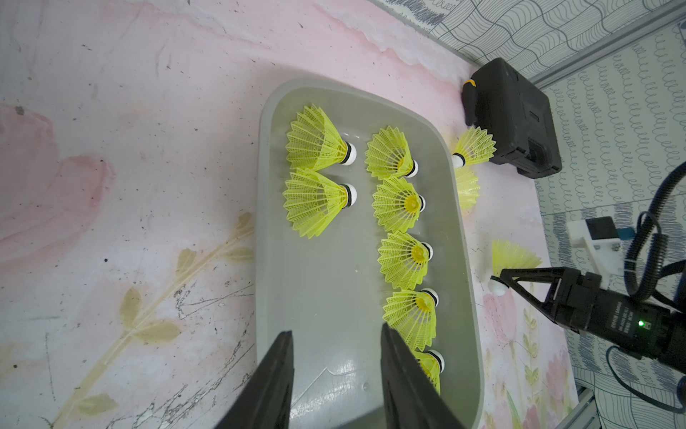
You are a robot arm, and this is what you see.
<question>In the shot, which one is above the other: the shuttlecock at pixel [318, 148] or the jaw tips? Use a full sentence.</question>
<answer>In the shot, the shuttlecock at pixel [318, 148] is above the jaw tips.</answer>
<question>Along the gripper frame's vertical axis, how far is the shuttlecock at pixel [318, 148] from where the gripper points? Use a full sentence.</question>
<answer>The up/down move of the end effector in its own frame that lines it up with the shuttlecock at pixel [318, 148] is 32 millimeters up.</answer>
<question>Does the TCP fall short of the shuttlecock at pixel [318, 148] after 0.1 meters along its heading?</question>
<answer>Yes.</answer>
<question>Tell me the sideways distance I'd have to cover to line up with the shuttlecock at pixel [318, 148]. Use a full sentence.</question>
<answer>To be in line with the shuttlecock at pixel [318, 148], the fingertips should slide 19 millimeters left.</answer>
